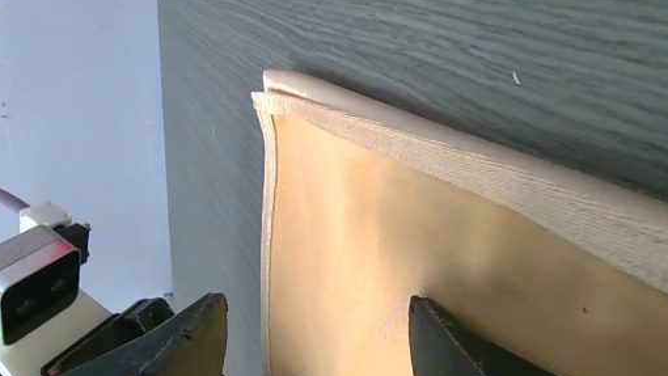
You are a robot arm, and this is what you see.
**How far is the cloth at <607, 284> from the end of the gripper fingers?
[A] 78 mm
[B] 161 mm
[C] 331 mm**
A

